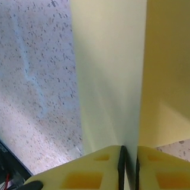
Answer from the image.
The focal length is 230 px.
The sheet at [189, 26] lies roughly 2.2 inches from the fingertips.
